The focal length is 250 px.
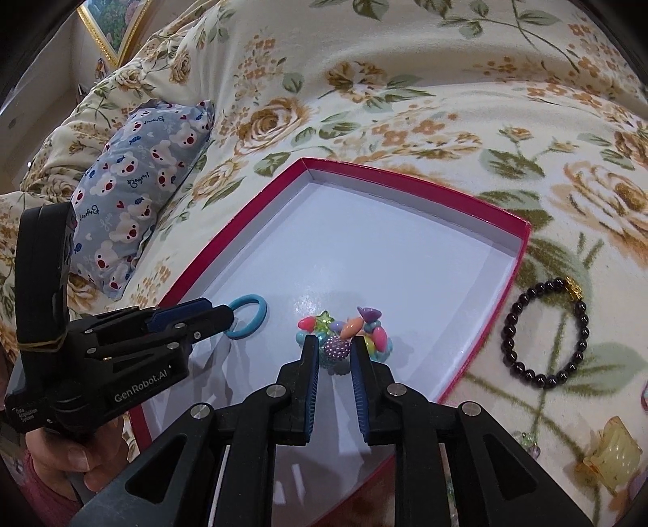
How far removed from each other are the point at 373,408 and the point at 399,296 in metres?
0.084

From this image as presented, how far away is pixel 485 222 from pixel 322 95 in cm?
37.4

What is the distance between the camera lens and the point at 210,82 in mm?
437

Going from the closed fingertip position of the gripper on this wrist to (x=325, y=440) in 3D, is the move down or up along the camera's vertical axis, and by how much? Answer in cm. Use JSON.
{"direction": "down", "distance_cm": 5.1}

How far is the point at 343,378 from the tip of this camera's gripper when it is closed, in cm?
2.1

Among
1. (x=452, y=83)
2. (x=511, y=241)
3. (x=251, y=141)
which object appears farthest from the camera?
(x=251, y=141)

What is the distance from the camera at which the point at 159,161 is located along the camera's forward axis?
1.478 feet

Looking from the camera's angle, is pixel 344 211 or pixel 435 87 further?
pixel 435 87

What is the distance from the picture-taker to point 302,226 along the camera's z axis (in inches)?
8.43

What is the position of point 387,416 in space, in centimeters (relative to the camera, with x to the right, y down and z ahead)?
(1.9, 4.4, 7.0)

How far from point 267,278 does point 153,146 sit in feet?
1.796

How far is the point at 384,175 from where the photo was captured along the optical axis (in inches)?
6.86

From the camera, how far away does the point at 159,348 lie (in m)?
0.103

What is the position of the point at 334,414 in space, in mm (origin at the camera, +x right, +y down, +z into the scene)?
(3, 74, 121)

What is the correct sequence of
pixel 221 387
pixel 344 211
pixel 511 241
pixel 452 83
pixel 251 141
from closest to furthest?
pixel 511 241
pixel 221 387
pixel 344 211
pixel 452 83
pixel 251 141

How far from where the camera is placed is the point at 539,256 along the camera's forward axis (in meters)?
0.120

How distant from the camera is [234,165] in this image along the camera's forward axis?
42.7 centimetres

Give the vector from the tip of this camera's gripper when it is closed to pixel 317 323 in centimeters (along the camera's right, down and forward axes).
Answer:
(-0.8, -0.9, 1.8)

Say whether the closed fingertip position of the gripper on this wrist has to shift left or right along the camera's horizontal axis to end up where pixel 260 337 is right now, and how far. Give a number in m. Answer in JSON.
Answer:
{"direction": "left", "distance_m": 0.049}

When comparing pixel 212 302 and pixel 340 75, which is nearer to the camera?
pixel 212 302

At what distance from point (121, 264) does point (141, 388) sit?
50.2 cm

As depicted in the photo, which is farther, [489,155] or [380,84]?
[380,84]

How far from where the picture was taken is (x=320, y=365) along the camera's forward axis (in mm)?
140

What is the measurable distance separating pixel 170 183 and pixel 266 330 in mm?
557

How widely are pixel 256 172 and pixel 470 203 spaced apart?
0.333 m

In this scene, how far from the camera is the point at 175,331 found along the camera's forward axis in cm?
12.4

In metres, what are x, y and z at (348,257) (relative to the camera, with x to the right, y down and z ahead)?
(0.014, -0.015, 0.176)
